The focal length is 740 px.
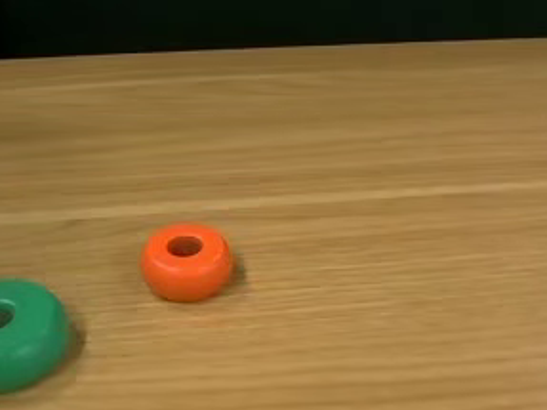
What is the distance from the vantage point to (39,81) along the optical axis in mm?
558

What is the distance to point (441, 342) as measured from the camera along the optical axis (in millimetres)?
329

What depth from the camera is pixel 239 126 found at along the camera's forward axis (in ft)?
1.642

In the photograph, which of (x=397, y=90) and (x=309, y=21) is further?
(x=309, y=21)

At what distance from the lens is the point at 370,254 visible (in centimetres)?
38.3

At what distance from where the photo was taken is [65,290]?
0.352 metres

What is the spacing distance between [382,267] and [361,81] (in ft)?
0.758

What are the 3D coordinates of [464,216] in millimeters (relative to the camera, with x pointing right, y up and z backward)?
(105, -7, -415)

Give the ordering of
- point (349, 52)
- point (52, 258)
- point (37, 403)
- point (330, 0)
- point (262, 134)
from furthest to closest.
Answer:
point (330, 0), point (349, 52), point (262, 134), point (52, 258), point (37, 403)

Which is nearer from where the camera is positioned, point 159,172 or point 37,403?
point 37,403

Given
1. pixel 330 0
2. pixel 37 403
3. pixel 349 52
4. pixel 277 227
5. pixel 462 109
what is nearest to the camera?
pixel 37 403

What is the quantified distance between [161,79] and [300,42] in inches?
8.85

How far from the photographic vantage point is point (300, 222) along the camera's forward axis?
407 mm

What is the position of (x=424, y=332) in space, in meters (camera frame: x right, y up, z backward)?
(0.068, -0.058, -0.335)

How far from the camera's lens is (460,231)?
40.4 cm

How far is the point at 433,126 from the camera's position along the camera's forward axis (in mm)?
507

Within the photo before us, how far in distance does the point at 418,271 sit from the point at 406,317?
1.47 inches

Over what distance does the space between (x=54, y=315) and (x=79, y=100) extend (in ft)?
0.842

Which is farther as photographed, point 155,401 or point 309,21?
point 309,21

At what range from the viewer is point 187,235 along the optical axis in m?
0.359

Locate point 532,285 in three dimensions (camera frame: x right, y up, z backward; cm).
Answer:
(12.7, -4.0, -36.6)

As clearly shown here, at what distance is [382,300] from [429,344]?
3.4 cm

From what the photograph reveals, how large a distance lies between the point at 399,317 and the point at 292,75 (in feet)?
0.918
